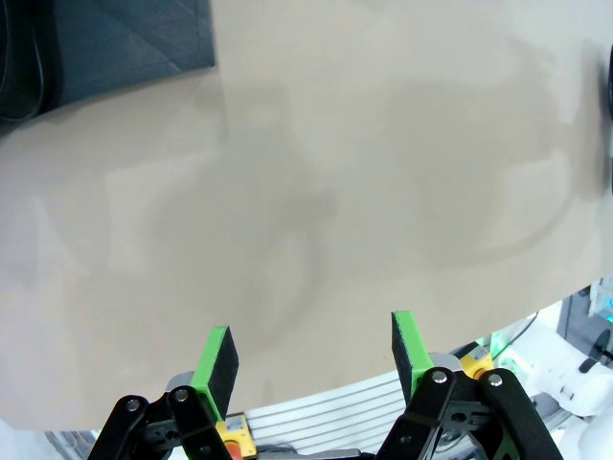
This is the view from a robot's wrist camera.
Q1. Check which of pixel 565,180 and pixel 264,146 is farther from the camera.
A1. pixel 565,180

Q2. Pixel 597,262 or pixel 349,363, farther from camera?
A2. pixel 597,262

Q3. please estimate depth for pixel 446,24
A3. 12.7 in

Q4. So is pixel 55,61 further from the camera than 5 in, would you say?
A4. yep

